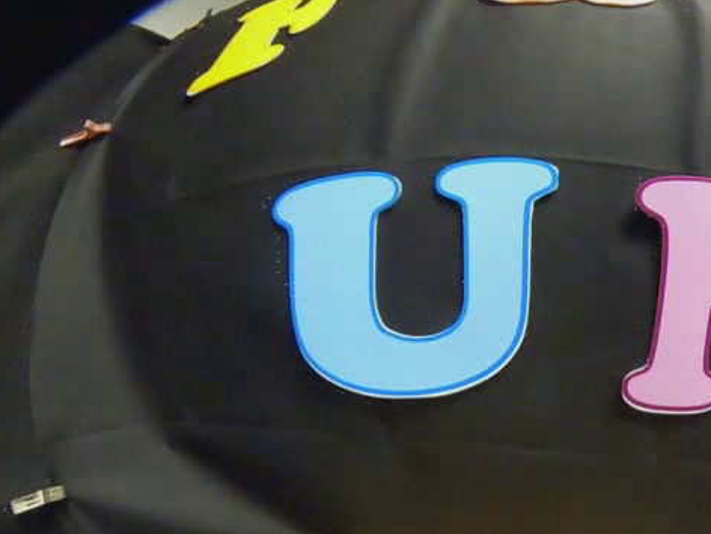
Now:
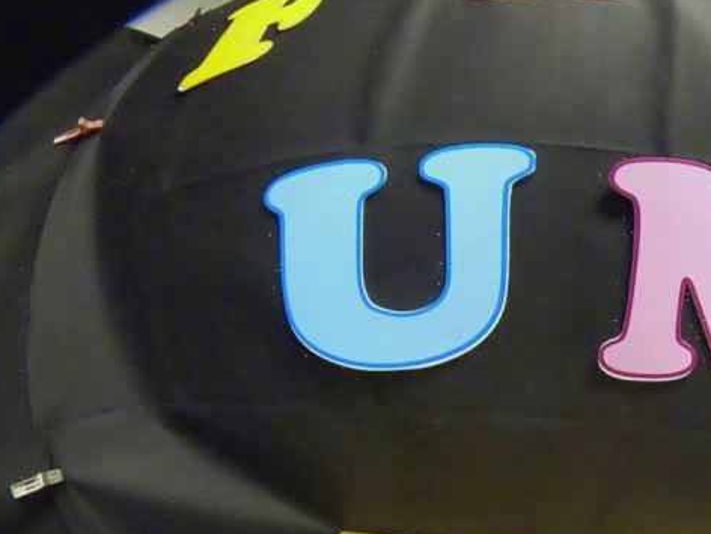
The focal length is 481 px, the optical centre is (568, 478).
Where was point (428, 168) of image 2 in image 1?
[445, 183]
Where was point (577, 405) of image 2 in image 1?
[600, 436]
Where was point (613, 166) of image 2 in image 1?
[640, 184]
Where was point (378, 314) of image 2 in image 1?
[392, 338]
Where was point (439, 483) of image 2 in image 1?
[453, 513]
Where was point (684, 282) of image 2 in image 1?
out of view
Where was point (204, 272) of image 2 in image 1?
[211, 287]
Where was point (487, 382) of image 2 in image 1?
[505, 411]
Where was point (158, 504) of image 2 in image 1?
[163, 524]
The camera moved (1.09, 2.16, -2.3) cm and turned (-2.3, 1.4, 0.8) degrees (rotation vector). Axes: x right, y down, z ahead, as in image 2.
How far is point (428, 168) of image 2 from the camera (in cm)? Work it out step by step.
In image 1: (445, 183)
Lens distortion: too large to triangulate
Depth by eye ≈ 40.8 cm
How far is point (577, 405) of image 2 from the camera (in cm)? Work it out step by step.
In image 1: (600, 436)
Lens distortion: too large to triangulate
Depth by eye ≈ 57.5 cm
